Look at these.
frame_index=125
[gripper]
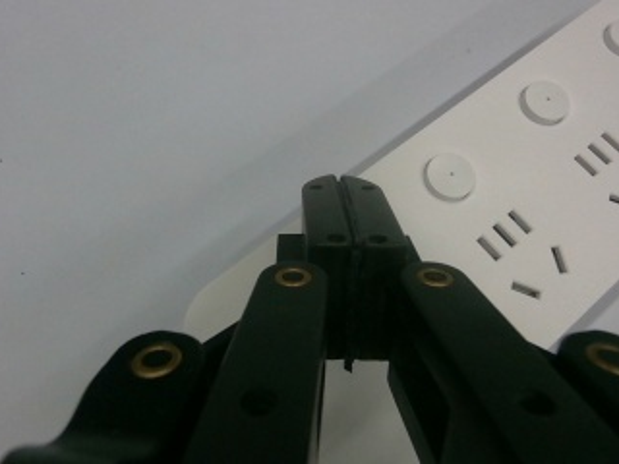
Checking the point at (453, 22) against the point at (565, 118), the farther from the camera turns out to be the point at (453, 22).
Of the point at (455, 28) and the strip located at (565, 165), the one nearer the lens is the strip located at (565, 165).
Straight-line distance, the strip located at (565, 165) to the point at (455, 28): 8.9 centimeters.
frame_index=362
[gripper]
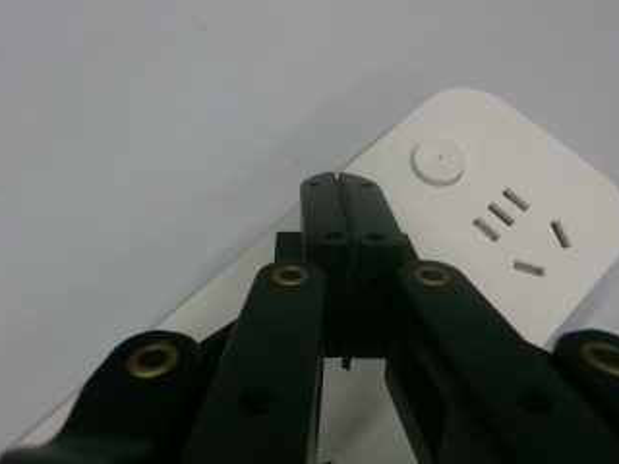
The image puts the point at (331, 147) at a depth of 15.8 centimeters.
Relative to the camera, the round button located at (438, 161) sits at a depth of 11.8 centimeters.
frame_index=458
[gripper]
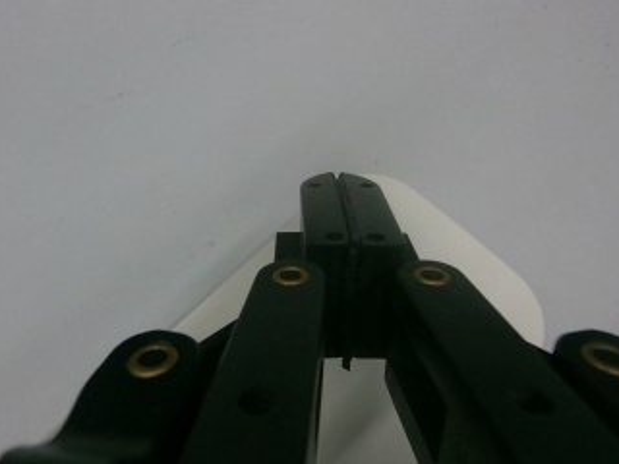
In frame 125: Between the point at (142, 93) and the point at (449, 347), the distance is 15.3 centimeters.
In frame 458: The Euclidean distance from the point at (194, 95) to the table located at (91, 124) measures 4.2 centimeters.
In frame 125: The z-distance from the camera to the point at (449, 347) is 6.0 centimeters.
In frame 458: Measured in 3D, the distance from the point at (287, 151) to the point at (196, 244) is 4.9 centimeters.
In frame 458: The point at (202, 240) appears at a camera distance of 14.7 centimeters.
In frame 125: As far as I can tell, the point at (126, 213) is 14.8 centimeters from the camera.
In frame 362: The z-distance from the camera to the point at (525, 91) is 16.8 centimeters.
